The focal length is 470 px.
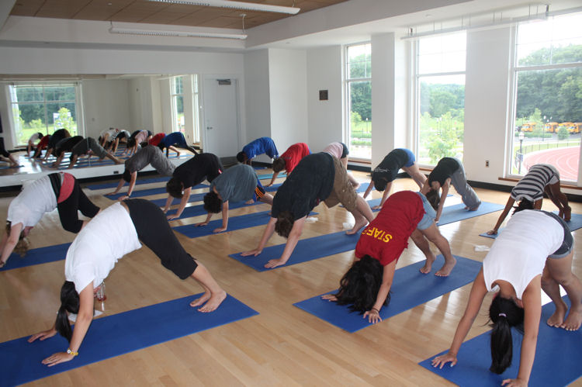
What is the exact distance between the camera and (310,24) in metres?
7.82

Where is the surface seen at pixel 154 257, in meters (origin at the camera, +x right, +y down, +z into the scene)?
(-1.33, 0.62, 4.55)

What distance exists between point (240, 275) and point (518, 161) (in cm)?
513

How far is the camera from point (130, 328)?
303 centimetres

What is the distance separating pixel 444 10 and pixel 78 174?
22.6 ft

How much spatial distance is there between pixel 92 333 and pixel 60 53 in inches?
275

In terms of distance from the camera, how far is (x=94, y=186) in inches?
334

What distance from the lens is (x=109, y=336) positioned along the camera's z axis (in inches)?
115

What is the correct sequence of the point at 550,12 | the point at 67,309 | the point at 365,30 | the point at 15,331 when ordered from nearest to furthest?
the point at 67,309 → the point at 15,331 → the point at 550,12 → the point at 365,30

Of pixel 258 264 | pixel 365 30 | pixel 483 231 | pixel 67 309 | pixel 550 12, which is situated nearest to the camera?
pixel 67 309

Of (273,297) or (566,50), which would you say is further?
(566,50)

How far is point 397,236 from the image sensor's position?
2809 millimetres

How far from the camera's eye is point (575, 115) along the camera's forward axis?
6.41 m

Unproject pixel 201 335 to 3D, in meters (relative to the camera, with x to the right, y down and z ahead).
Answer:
(-0.56, 0.89, 2.92)

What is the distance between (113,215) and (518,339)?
2.45 meters

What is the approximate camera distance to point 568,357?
8.11ft

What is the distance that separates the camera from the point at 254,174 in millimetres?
4902

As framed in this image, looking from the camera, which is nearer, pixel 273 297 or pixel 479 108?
pixel 273 297

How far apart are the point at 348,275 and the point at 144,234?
1218 mm

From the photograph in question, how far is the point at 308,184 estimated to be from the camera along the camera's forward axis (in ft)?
12.6

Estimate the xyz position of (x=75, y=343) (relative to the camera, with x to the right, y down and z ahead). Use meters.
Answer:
(-1.13, 0.78, 2.46)

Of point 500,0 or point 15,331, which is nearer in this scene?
point 15,331

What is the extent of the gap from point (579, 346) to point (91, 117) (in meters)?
8.26
